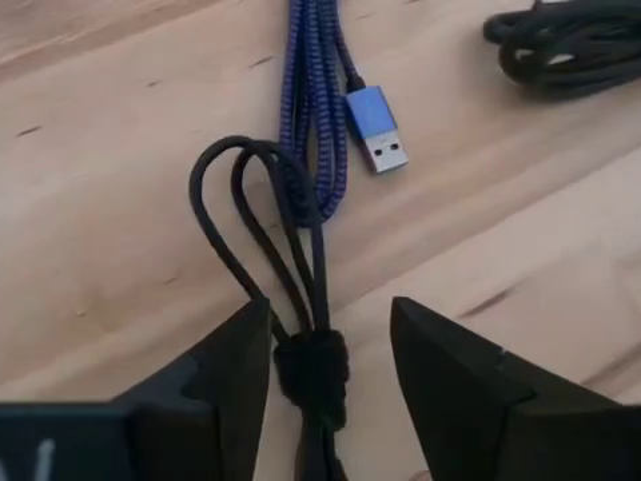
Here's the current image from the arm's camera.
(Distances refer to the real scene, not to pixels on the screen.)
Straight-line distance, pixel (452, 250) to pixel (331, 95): 70mm.
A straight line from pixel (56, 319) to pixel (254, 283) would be 64mm long.
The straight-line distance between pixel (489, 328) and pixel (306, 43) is 121mm.
